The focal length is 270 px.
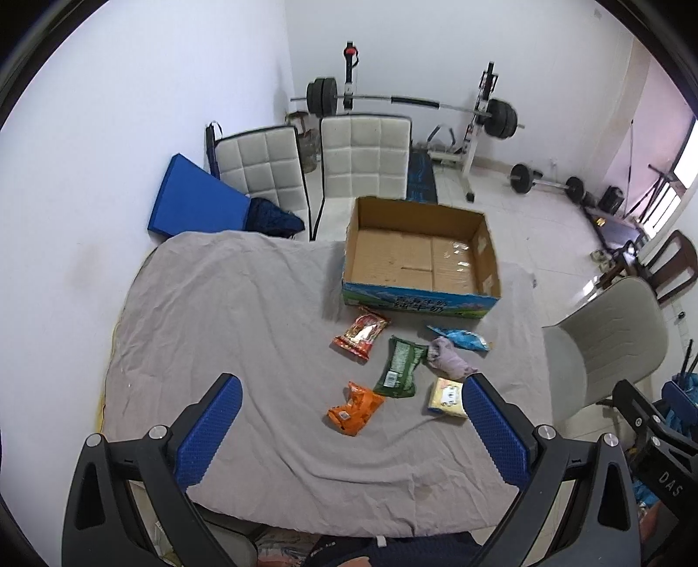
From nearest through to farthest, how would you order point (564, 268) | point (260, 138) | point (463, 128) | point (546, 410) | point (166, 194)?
point (546, 410) → point (166, 194) → point (260, 138) → point (564, 268) → point (463, 128)

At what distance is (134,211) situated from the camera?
605 mm

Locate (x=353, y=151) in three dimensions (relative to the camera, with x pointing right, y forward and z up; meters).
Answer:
(0.012, 1.089, 0.655)

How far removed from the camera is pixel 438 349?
1.766 ft

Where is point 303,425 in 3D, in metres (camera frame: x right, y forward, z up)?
(-0.094, 0.487, -0.261)

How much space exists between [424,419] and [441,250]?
1.436 feet

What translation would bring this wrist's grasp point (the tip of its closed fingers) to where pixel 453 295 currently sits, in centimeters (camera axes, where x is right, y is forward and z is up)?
(20.7, 38.4, 3.5)

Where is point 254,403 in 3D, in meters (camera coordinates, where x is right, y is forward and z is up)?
(-0.203, 0.506, -0.227)

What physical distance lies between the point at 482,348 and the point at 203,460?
0.595 m

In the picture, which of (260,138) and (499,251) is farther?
(499,251)

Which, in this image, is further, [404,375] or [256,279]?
[256,279]

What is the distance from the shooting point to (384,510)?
39.4 centimetres

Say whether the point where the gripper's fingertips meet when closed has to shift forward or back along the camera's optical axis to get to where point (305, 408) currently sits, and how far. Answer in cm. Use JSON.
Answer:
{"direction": "forward", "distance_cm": 37.5}

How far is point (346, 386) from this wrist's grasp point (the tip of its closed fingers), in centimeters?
42.9

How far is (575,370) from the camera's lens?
0.787 meters

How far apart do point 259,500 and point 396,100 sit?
2.179m

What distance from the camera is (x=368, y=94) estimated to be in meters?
1.722

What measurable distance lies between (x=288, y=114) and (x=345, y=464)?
2.281 meters

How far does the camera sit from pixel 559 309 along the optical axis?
1.419 m

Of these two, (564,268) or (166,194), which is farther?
(564,268)

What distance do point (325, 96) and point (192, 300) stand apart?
5.295 feet

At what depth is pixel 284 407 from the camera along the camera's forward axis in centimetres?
50.6

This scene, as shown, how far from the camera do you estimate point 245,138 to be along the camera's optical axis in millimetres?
938

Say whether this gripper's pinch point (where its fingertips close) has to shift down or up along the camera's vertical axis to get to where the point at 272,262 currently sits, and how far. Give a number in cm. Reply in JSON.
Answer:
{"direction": "up", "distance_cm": 12.3}

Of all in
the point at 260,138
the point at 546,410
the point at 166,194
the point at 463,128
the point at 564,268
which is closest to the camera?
the point at 546,410

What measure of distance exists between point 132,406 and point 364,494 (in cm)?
58.7

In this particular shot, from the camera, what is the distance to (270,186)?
112.8 cm
